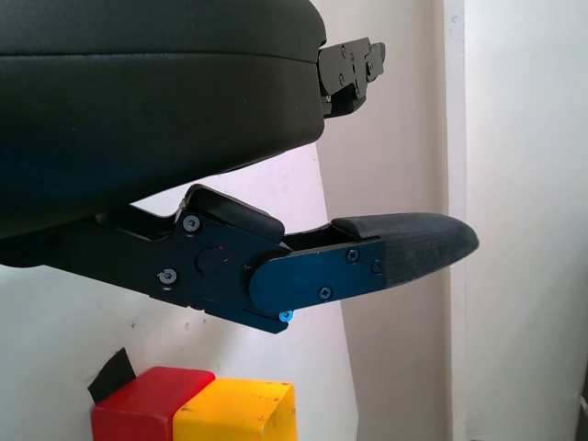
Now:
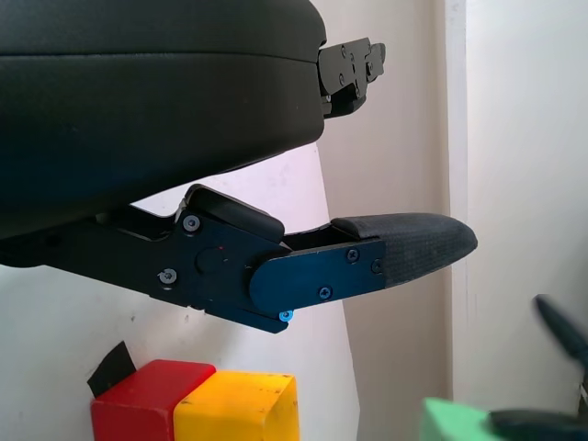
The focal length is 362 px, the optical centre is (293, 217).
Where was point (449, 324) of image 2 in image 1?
[449, 332]
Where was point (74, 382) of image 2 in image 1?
[73, 389]
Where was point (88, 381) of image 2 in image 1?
[89, 388]
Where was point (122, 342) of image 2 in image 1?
[123, 349]
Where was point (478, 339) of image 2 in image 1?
[478, 347]
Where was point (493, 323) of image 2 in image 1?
[493, 332]
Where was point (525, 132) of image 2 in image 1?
[522, 141]
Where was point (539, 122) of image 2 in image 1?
[537, 131]
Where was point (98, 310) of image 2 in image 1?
[99, 317]
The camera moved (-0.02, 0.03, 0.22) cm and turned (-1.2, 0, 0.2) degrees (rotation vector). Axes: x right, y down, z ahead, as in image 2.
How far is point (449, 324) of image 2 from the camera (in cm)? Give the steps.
In image 1: (449, 332)
Lens distortion: small
Without the rotation = (449, 332) rotated by (1.2, 0, -0.2) degrees = (448, 323)
Disparity in x = 448 − 449 = -1 px, too small to triangulate
Estimated depth ≈ 51.9 cm
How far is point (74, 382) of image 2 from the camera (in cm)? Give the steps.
In image 1: (73, 389)
Lens distortion: small
Without the rotation = (73, 389) rotated by (1.2, 0, -0.2) degrees = (76, 381)
Disparity in x = 76 − 74 = 2 px, too small to triangulate
Estimated depth ≈ 14.7 cm
